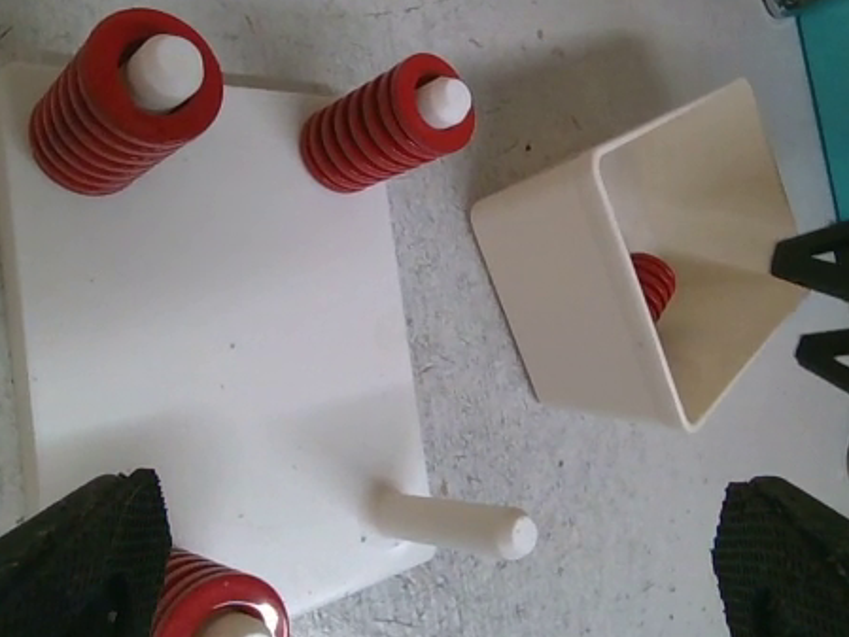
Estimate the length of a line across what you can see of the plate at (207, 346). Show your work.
Actual span: about 16.0 cm
Edges: (234, 86), (292, 612)
Apparent span = sqrt((292 - 234)^2 + (612 - 86)^2) = 529 px
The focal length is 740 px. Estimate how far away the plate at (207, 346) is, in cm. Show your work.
Distance from the camera = focal length * actual span / apparent span = 740 * 16.0 / 529 = 22.4 cm
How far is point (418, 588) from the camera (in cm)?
26.1
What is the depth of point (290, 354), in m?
0.229
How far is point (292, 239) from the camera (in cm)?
23.5
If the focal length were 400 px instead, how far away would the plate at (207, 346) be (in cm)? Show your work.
Distance from the camera = focal length * actual span / apparent span = 400 * 16.0 / 529 = 12.1 cm
